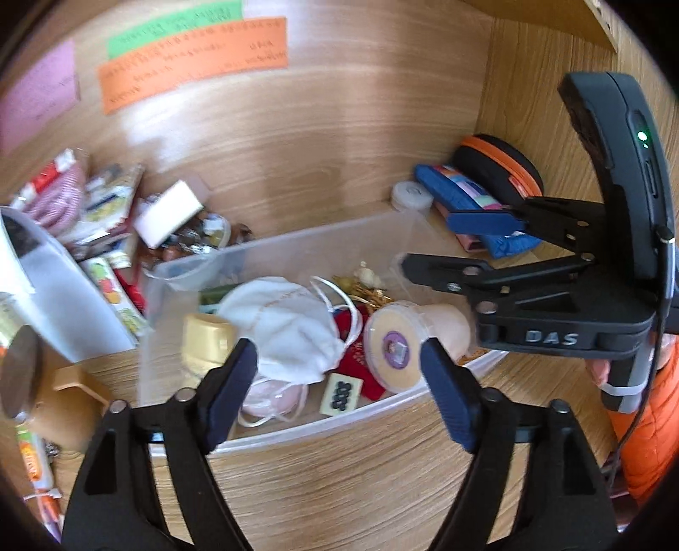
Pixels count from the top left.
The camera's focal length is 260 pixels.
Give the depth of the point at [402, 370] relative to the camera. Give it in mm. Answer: 168
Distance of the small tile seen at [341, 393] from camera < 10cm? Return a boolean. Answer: False
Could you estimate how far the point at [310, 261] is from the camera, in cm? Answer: 24.7
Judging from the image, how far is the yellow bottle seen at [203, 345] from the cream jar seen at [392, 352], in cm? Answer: 12.7
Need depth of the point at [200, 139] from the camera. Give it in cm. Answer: 22.9
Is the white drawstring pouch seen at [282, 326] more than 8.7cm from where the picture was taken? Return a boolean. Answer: True
